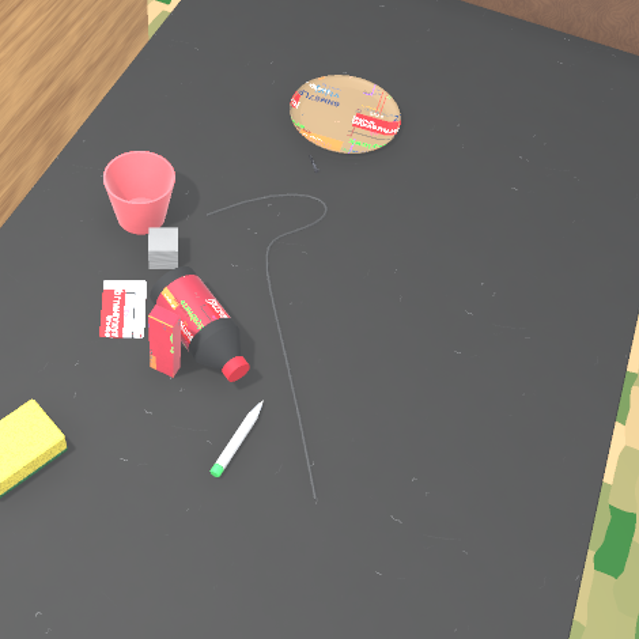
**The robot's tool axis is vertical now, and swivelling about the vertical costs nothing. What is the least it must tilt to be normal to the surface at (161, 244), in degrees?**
2 deg.

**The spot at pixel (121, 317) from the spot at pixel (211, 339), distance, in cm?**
14 cm.

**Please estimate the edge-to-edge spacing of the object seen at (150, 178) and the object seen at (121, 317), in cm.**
7 cm.

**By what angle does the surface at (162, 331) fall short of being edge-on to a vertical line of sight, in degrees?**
1 deg.

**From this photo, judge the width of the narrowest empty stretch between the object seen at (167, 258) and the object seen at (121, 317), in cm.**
2 cm.

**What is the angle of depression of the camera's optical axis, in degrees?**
55 deg.

